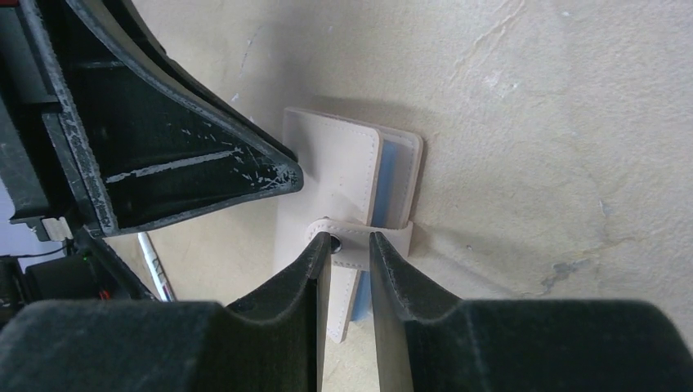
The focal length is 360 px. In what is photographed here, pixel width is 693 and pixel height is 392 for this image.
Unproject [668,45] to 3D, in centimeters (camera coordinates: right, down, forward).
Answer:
(9.5, -4.7, 10.6)

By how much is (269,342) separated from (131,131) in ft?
0.394

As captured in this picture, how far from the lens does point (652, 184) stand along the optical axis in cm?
11.4

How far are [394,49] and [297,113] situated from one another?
5.6cm

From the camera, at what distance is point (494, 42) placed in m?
0.134

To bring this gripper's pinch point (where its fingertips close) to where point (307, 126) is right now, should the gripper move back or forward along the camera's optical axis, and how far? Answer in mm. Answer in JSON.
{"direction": "forward", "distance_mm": 25}

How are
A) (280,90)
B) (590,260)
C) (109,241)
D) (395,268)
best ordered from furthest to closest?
(109,241), (280,90), (590,260), (395,268)

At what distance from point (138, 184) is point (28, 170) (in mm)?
33

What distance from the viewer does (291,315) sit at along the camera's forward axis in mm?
63

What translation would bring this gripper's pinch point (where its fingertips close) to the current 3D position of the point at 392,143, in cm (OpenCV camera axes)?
(1.9, -4.0, 0.3)

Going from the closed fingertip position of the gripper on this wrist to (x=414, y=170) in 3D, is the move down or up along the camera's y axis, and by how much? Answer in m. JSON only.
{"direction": "up", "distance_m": 0.029}

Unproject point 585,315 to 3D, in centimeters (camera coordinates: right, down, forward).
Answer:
(2.2, 1.1, 3.3)

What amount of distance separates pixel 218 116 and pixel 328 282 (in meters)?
0.079

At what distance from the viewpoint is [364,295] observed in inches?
7.00

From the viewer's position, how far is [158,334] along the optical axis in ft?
0.106

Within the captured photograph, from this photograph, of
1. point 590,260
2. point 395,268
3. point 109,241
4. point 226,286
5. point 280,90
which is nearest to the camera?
point 395,268

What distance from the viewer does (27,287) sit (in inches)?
14.78

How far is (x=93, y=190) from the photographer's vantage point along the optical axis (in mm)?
125

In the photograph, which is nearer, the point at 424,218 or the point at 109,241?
the point at 424,218

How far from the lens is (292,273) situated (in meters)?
0.098

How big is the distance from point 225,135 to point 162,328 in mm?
127

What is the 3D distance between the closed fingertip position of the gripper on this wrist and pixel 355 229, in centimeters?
0.8

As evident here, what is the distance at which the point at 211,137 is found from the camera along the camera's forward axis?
0.146 meters

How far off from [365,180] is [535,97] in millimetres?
73

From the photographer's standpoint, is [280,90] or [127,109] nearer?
[127,109]

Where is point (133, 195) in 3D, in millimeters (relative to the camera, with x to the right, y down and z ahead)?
(-87, -3, 139)

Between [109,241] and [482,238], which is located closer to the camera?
[482,238]
